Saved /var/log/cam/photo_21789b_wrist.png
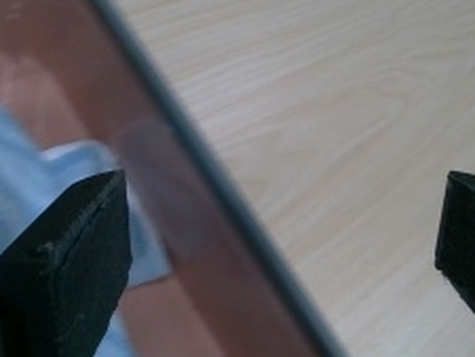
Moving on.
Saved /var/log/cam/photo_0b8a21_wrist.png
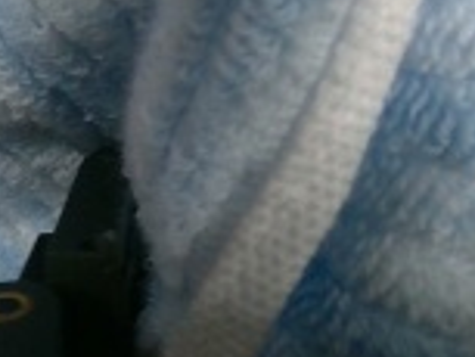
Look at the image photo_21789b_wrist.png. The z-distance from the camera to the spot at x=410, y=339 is 10.3 in.
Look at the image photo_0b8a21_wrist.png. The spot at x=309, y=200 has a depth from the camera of 2.6 in.
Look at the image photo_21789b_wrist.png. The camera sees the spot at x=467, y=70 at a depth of 14.9 in.
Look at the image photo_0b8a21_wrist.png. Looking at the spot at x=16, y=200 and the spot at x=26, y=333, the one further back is the spot at x=16, y=200.
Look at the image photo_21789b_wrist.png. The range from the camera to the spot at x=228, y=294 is 8.3 in.
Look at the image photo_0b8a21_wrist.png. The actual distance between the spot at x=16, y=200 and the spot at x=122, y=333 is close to 1.2 in.
